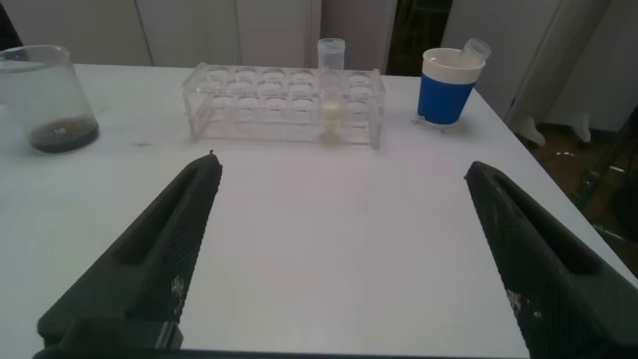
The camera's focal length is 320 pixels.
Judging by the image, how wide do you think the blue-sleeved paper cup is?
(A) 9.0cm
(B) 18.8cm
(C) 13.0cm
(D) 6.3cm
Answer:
D
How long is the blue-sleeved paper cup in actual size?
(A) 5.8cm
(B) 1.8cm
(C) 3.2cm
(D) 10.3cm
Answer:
D
